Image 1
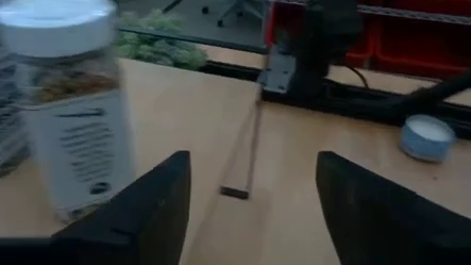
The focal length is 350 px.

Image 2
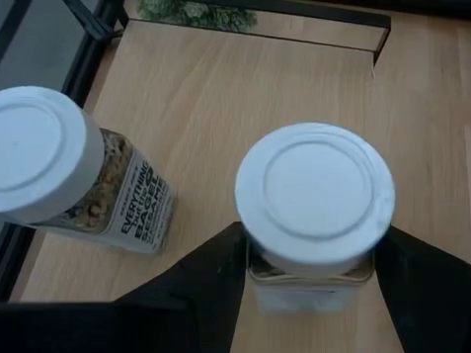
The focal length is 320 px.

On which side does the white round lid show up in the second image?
right

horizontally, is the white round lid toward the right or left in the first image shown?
left

